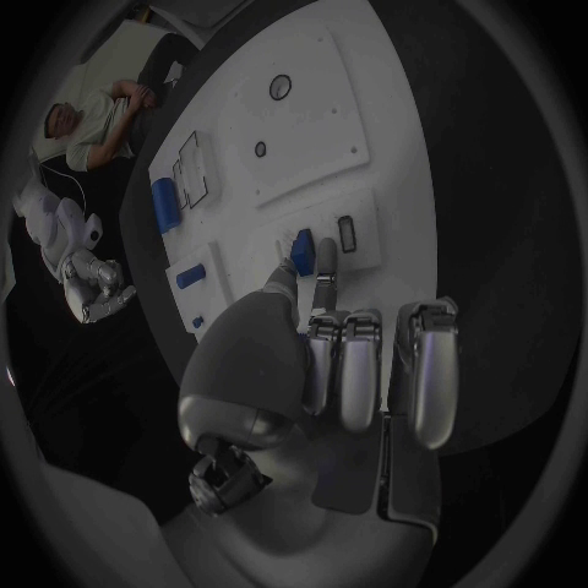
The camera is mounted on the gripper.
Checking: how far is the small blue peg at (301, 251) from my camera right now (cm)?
About 12.2cm
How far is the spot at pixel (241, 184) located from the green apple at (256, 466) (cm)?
Can't see any green apple
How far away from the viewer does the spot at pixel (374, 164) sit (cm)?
About 10.9cm
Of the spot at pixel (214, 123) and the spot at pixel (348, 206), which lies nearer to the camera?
The spot at pixel (348, 206)
